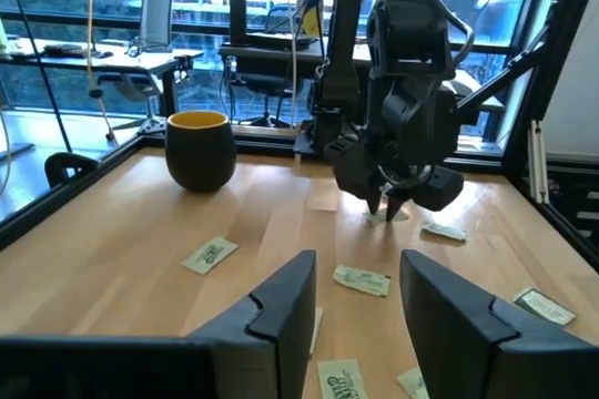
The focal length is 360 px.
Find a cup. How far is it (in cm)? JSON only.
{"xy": [201, 149], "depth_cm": 50.9}
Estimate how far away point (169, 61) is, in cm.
195.0
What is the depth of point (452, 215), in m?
0.55
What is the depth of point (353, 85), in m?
0.62
